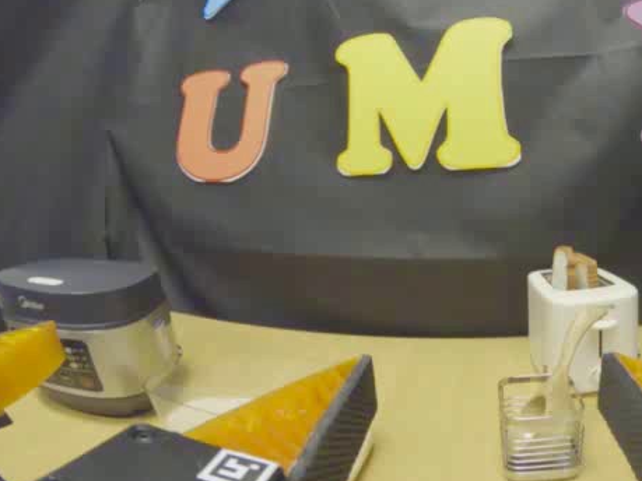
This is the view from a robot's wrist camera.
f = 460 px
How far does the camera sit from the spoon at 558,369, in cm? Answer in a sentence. The spoon at 558,369 lies at roughly 37.1 cm from the camera.
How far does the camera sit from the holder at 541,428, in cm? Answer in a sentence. The holder at 541,428 lies at roughly 33.2 cm from the camera.
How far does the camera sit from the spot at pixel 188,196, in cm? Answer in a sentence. The spot at pixel 188,196 lies at roughly 108.7 cm from the camera.
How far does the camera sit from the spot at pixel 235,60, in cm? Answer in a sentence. The spot at pixel 235,60 lies at roughly 104.8 cm from the camera.
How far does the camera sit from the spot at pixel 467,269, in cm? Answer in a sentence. The spot at pixel 467,269 lies at roughly 77.7 cm from the camera.
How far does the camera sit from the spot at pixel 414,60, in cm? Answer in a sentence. The spot at pixel 414,60 lies at roughly 79.9 cm from the camera.
